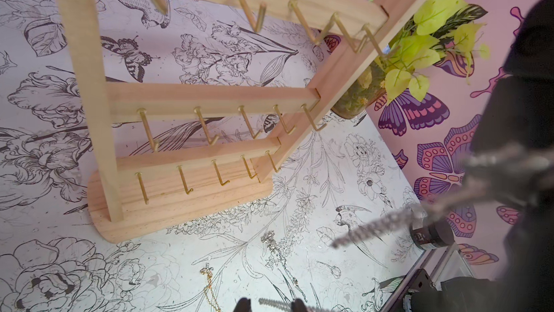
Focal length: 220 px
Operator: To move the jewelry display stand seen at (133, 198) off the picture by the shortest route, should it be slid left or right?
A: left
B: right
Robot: A
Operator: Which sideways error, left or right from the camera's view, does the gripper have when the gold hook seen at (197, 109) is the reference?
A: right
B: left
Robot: A
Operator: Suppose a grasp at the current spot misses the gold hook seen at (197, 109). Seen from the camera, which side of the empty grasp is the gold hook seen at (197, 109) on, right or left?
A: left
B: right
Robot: A
